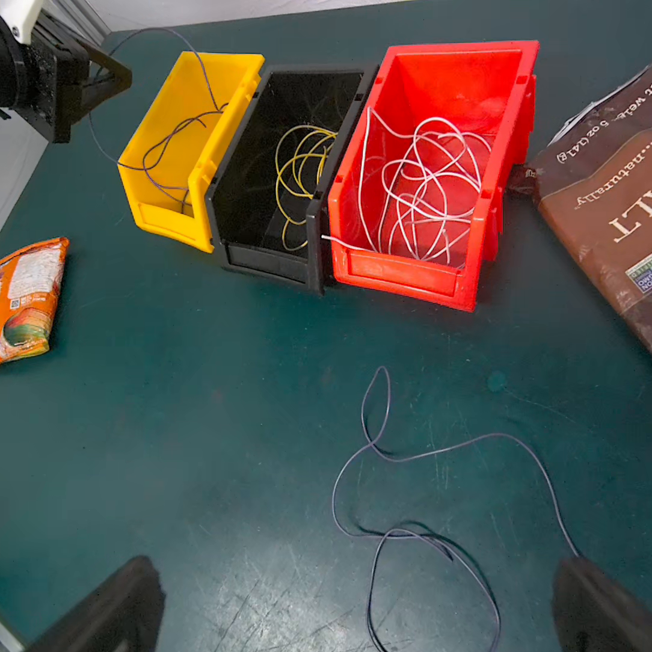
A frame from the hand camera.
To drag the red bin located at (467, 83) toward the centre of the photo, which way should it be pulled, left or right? left
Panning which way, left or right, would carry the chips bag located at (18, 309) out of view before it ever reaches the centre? right
